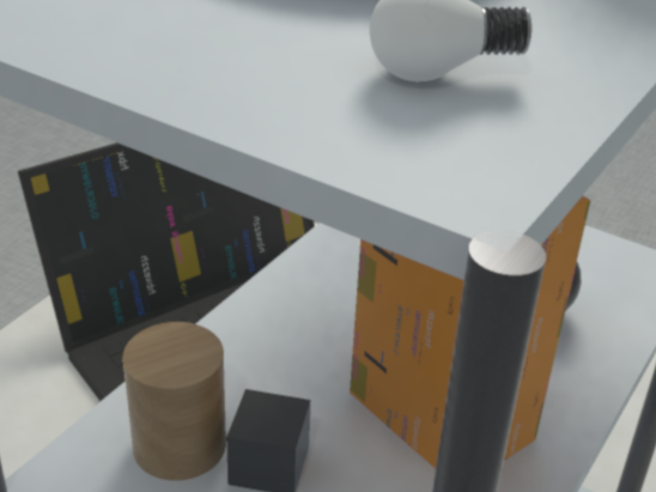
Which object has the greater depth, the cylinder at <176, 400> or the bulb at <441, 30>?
The cylinder is further away.
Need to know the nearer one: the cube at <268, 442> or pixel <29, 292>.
The cube at <268, 442> is the nearer one.
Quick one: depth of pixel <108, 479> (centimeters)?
Pixel <108, 479> sits about 54.4 centimetres away.
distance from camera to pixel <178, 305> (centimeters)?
110.6 centimetres.
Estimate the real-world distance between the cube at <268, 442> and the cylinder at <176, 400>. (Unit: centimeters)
Estimated: 5.4 centimetres.
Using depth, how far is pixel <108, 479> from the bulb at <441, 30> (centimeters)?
Best guess: 34.0 centimetres.
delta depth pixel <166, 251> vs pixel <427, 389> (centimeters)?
54.4 centimetres behind.
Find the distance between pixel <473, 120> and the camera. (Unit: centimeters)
I'd say 32.3 centimetres.
